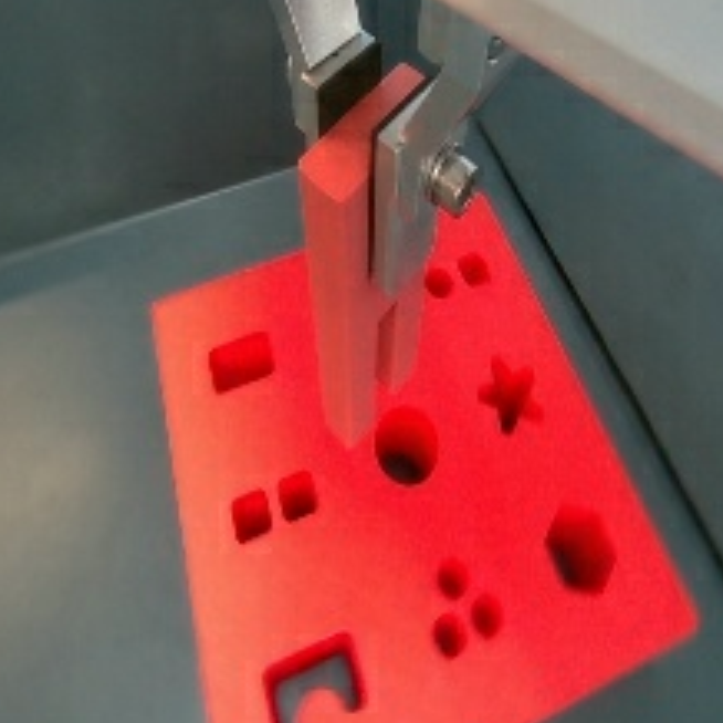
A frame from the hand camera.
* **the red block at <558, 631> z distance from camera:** 0.251 metres
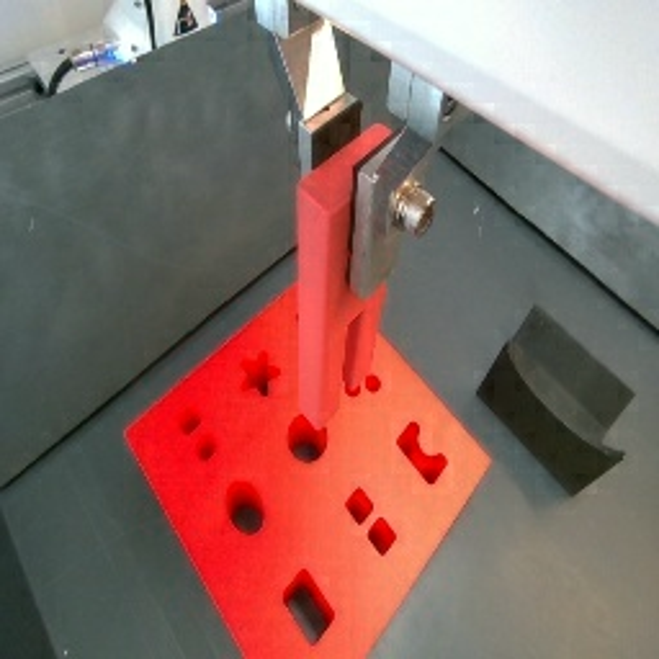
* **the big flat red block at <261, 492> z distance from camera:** 0.330 metres
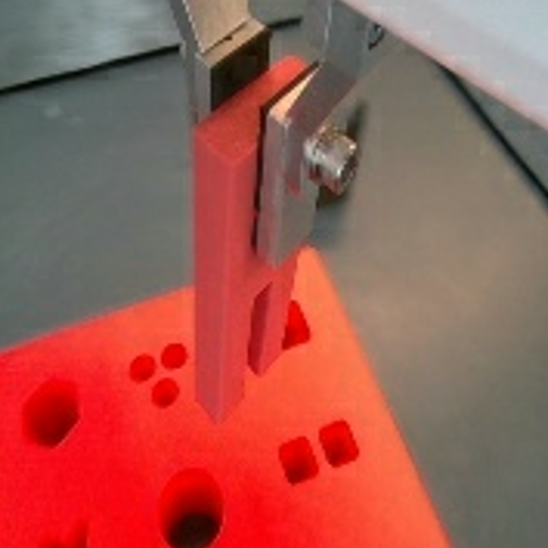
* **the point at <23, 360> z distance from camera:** 0.284 metres
